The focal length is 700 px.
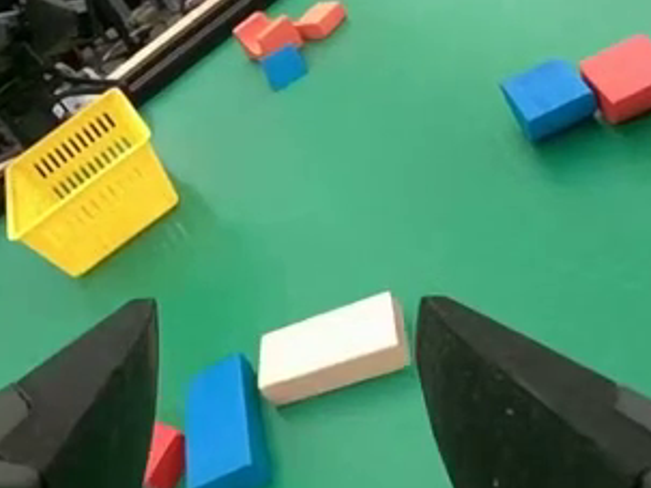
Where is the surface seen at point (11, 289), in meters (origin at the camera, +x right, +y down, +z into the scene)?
(-0.237, 0.035, 0.498)

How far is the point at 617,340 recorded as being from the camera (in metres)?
0.248

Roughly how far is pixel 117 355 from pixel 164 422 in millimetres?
232

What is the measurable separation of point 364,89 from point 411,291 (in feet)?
0.657

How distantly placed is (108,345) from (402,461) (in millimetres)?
188

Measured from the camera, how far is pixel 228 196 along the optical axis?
453 mm

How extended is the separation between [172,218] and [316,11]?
0.226 metres

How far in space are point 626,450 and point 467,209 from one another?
27.3 cm

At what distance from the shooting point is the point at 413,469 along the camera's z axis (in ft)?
0.810

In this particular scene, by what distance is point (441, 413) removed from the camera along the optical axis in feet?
0.328

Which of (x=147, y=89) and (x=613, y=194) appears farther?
(x=147, y=89)

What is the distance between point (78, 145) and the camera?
1.733 ft

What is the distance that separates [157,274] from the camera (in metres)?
0.423

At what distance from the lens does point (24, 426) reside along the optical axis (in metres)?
0.062

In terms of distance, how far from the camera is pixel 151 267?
1.414ft

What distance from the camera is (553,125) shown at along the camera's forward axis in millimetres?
324

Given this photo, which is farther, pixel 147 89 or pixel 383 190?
pixel 147 89

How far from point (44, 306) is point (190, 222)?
4.70 inches

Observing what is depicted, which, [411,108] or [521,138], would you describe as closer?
[521,138]

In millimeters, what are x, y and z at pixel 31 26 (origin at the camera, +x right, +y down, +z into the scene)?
(-213, -157, 470)

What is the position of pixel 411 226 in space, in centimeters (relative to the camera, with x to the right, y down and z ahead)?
(3.9, -0.9, 34.4)

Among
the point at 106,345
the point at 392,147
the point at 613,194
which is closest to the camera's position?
the point at 106,345

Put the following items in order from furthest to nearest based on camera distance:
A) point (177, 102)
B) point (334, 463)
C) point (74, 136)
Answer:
point (177, 102), point (74, 136), point (334, 463)
